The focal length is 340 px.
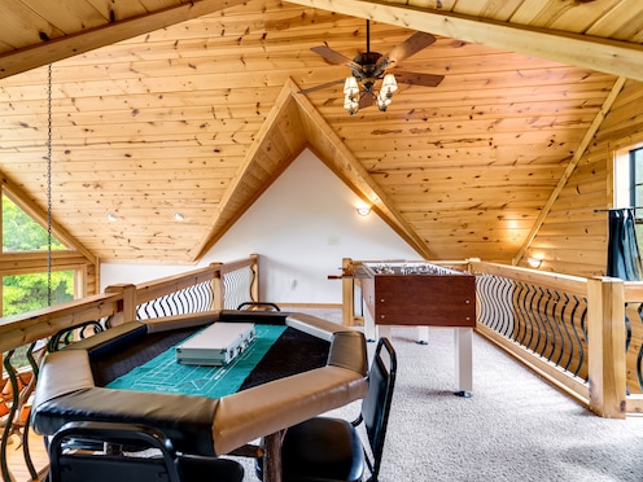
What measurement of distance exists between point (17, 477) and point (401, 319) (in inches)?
187

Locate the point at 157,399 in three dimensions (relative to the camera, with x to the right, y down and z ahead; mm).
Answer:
(-465, 445, 921)

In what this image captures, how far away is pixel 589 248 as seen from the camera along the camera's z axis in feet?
14.2

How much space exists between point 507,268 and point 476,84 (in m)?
1.87

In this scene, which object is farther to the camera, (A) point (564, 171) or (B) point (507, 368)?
(A) point (564, 171)

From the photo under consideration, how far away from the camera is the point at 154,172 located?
4259mm

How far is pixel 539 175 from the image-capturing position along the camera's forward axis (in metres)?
4.46

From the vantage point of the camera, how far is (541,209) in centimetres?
487

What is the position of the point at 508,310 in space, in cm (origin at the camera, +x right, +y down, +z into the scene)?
(250, 93, 489)

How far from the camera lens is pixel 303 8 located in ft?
9.66

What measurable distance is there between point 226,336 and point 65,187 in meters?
4.59

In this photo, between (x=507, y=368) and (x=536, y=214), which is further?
(x=536, y=214)

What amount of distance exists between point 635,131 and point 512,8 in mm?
3324

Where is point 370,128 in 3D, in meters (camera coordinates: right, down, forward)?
(0.53, -1.29, 3.89)

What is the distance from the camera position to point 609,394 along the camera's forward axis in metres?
2.53

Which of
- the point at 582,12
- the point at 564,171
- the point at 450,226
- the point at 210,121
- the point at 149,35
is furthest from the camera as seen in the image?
the point at 450,226

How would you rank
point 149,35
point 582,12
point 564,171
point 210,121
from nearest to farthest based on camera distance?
point 582,12
point 149,35
point 210,121
point 564,171

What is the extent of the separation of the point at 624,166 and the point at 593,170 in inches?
10.8

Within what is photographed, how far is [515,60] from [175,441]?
392 centimetres

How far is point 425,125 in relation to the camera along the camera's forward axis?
151 inches

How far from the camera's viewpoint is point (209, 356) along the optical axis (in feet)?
4.45

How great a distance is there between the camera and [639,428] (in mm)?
2432
